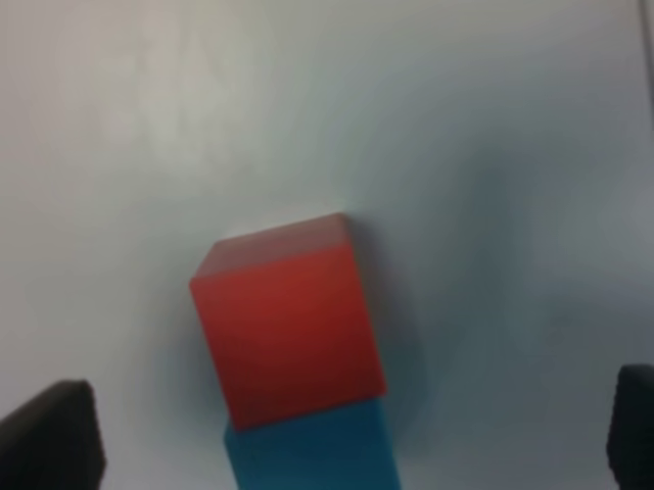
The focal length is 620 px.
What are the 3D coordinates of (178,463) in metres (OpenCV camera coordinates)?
(-0.053, 0.076, 0.219)

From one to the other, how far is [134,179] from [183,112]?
2.6 centimetres

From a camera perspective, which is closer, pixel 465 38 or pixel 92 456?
pixel 92 456

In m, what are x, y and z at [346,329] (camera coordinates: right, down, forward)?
(0.005, 0.022, 0.164)

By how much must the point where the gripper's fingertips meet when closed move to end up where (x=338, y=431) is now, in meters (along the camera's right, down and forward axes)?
(0.000, 0.021, 0.050)

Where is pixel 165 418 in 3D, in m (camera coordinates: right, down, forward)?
(-0.056, 0.059, 0.215)

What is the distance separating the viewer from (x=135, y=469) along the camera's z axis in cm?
21.8

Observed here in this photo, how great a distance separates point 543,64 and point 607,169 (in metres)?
0.042

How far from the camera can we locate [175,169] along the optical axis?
19.9cm

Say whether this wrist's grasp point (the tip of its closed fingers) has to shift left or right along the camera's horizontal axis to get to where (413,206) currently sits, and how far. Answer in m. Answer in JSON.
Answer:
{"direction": "right", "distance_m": 0.026}

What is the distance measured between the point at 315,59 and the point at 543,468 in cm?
16.4

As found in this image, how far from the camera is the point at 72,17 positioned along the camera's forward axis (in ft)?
0.608

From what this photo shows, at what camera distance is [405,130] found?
0.204 m

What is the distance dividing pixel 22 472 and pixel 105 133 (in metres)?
0.125

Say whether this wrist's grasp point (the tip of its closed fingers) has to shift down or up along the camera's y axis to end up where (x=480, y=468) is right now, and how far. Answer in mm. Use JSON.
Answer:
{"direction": "down", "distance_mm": 50}

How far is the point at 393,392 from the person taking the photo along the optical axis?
0.221m

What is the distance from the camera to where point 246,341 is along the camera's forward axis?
0.163 m

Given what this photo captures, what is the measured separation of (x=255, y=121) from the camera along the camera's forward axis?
0.652 ft

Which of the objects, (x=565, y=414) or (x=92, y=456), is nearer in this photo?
(x=92, y=456)

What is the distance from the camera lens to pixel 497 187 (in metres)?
0.211

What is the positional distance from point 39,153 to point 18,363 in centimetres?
6.9

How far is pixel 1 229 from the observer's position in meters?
0.198

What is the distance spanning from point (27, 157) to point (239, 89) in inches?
2.71

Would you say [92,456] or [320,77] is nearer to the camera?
[92,456]

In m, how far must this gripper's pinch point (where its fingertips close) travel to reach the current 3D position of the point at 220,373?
0.054
